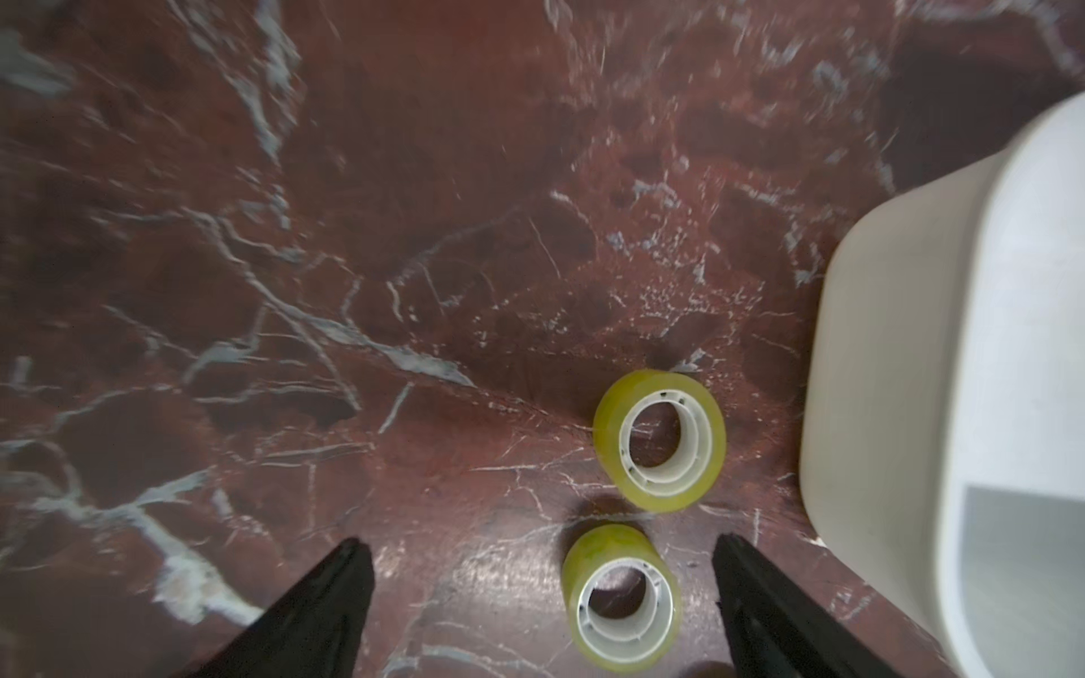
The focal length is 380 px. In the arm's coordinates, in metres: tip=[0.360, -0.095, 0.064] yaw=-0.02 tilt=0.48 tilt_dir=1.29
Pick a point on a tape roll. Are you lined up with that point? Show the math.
Tape roll: at (668, 486)
Where the gripper would land: (523, 472)
Offset right in the image ≈ 0.052 m
Offset up in the image ≈ -0.002 m
Image right, in the arm's axes = (cos(yaw), sin(yaw)) = (cos(-0.02), sin(-0.02)) = (1.000, -0.020)
Image up, in the arm's axes = (-sin(yaw), cos(yaw)) = (0.020, 1.000)
Move = offset right * image right + offset up * image up = 0.052 * (1.000, -0.020) + (-0.002) * (0.020, 1.000) = (0.052, -0.003) m
Goal = tip + move = (0.360, -0.095) + (0.052, -0.003) = (0.412, -0.098) m
Distance to move = sqrt(0.052^2 + (-0.003)^2) = 0.052 m
Lined up (within 0.02 m)? 0.052 >= 0.02, so no
